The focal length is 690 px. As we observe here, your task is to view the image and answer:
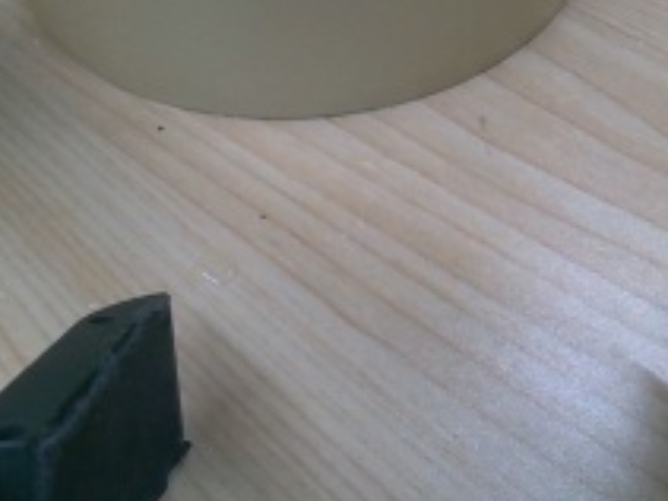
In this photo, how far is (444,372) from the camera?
0.346ft

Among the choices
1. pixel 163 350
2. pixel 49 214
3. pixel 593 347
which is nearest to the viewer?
pixel 163 350

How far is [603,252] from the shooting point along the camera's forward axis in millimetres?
115

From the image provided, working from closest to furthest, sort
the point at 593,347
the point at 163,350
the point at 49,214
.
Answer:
1. the point at 163,350
2. the point at 593,347
3. the point at 49,214

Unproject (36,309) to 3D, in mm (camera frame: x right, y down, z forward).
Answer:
(-49, 10, 116)

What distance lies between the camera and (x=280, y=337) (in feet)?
0.362

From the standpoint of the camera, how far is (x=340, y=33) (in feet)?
0.384

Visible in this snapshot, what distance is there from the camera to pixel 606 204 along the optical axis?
0.392 ft

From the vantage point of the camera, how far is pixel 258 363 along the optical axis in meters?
0.108

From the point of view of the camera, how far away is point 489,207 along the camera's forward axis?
4.76 inches

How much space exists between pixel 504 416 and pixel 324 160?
0.186 ft

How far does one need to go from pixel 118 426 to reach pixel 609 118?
0.106m

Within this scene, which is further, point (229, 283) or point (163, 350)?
point (229, 283)

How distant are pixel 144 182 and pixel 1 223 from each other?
25 millimetres

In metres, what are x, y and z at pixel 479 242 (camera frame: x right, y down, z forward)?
(0.025, -0.001, 0.117)

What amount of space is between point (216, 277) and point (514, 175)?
56 mm

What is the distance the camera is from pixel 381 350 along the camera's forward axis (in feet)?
0.355

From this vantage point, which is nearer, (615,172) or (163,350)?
(163,350)

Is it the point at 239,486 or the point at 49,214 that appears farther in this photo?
the point at 49,214

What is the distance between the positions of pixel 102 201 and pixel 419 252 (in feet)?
0.188

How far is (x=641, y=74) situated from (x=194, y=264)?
94 millimetres

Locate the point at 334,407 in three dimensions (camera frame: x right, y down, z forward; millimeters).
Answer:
(0, 24, 104)

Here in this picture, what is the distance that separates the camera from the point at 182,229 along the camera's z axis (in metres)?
0.122
